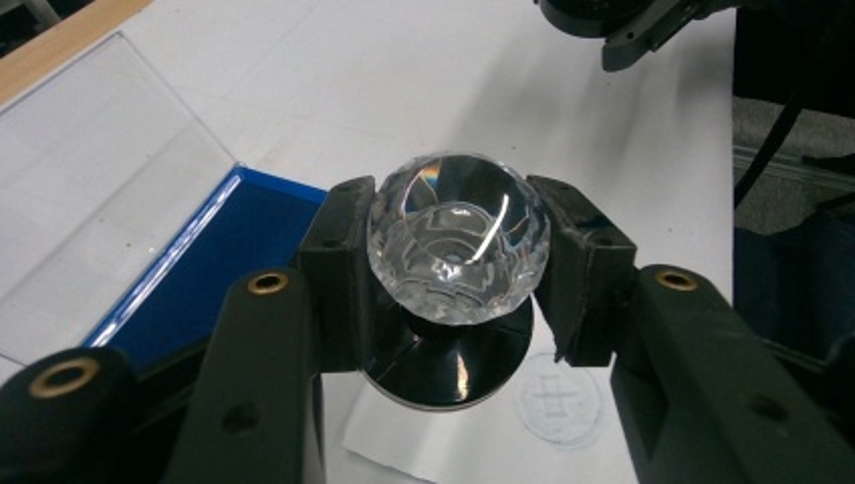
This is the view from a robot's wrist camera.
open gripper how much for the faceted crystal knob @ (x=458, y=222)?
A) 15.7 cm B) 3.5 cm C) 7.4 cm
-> B) 3.5 cm
